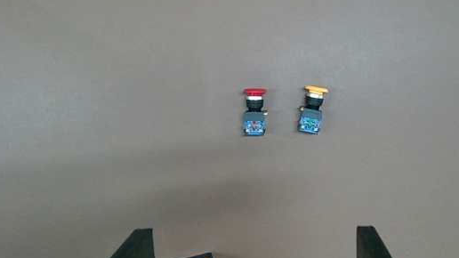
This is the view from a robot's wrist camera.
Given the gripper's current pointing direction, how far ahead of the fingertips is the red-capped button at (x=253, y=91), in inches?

roughly 16.4 in

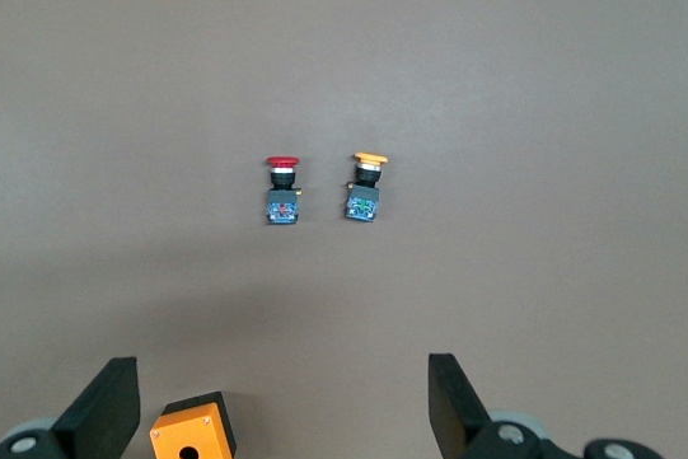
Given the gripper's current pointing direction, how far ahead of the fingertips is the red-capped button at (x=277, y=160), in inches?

roughly 16.3 in

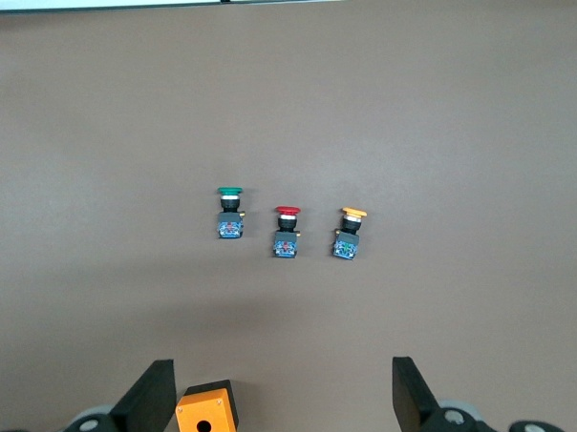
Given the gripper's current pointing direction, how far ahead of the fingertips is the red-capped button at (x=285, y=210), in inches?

roughly 16.1 in

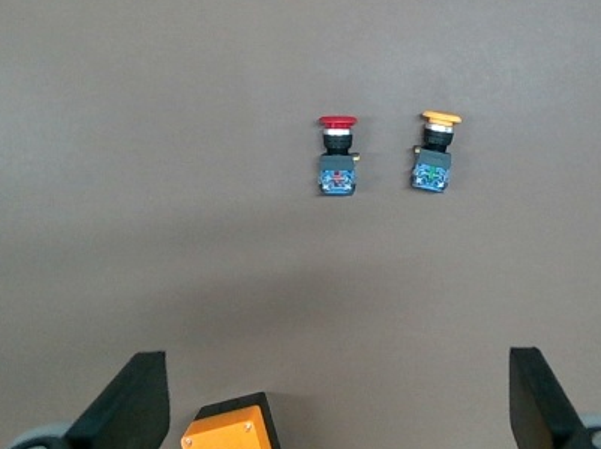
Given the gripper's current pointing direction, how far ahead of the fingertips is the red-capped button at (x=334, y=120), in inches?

roughly 16.3 in

